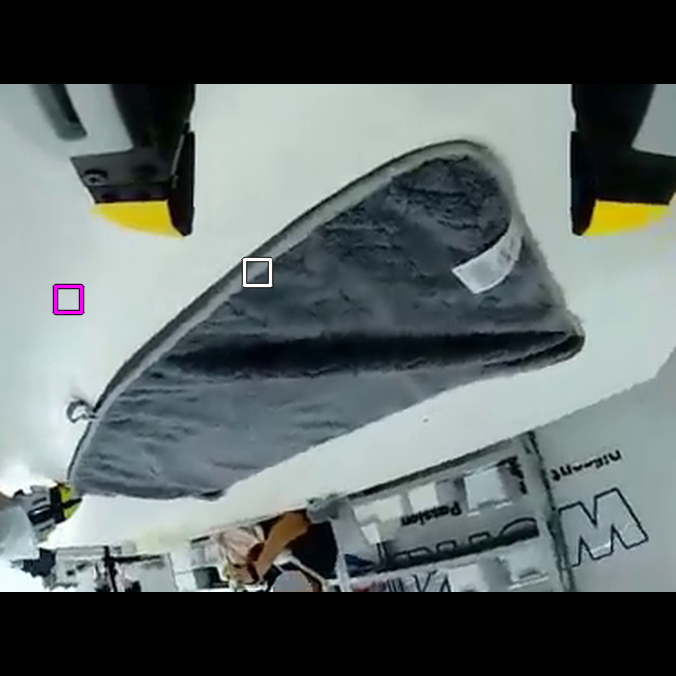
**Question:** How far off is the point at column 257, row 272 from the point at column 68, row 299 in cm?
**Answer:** around 12.1cm

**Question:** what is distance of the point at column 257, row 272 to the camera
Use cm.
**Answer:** around 20.5cm

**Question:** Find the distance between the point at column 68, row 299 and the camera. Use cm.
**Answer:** around 19.0cm

